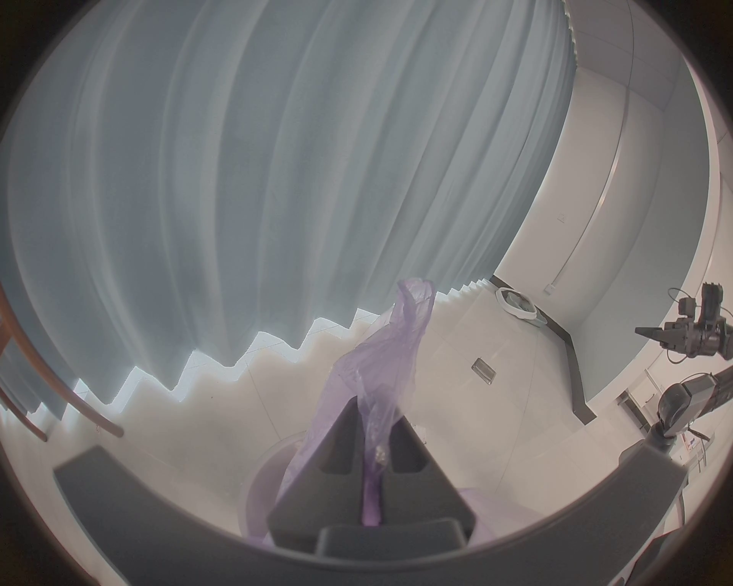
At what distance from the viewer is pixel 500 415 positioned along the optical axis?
61.5 cm

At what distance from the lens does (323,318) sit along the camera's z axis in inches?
26.19

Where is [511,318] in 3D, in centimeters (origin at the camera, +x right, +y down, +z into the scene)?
(114.0, 19.6, 133.7)

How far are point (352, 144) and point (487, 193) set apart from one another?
0.763m

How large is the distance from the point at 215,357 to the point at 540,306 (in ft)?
7.459

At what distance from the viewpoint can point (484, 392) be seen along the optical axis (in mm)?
705

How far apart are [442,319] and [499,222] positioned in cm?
69.2

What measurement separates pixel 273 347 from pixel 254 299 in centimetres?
24.2

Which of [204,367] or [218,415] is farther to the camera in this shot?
[204,367]

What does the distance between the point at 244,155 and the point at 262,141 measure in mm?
42

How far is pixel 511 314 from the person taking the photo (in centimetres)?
139.7

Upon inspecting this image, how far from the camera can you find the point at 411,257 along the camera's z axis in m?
0.685

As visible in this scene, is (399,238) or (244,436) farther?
(399,238)

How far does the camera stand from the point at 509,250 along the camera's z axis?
1.549 metres

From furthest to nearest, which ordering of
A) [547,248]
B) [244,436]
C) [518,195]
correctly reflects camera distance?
[547,248] → [518,195] → [244,436]

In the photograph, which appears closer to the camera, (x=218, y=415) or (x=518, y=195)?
(x=218, y=415)

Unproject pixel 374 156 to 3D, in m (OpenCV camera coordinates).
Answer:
(0.021, -0.319, 0.405)

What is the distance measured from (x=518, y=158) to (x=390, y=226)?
0.907 m

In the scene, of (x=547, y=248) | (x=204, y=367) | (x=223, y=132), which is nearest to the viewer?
(x=223, y=132)

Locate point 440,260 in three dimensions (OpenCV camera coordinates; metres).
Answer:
(0.345, -0.152, 0.878)

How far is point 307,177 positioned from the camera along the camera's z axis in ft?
1.020

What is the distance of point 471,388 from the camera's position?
71.3 centimetres

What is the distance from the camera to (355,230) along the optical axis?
502 mm
